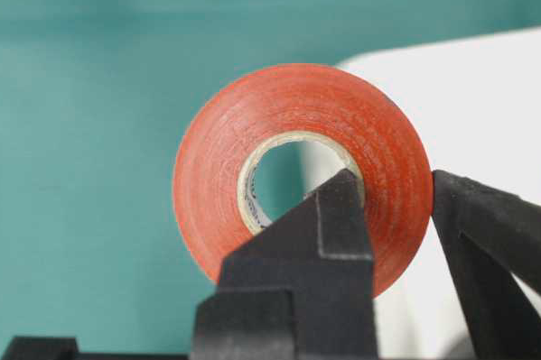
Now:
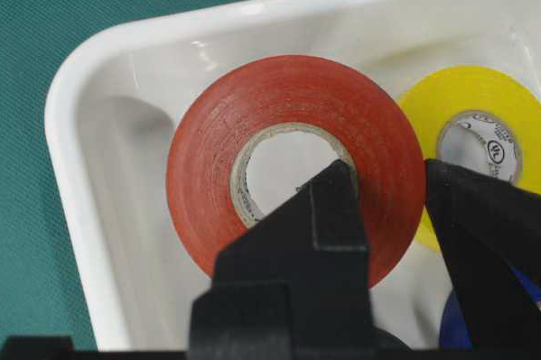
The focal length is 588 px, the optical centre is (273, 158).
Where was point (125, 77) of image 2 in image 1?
hidden
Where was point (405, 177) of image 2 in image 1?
moved
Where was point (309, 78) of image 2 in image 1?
moved
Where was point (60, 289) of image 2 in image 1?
hidden
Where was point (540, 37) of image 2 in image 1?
out of view
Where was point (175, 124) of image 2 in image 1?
hidden
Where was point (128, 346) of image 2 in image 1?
hidden
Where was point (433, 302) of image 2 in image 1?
out of view
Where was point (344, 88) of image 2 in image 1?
moved
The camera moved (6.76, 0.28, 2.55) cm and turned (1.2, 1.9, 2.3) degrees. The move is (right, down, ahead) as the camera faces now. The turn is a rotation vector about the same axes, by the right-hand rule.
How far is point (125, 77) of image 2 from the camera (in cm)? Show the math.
Same point in image 1: hidden, so can't triangulate
Estimated depth: about 19.5 cm
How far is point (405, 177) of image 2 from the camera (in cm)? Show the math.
Same point in image 1: it moved, so can't triangulate
Estimated depth: about 15.3 cm
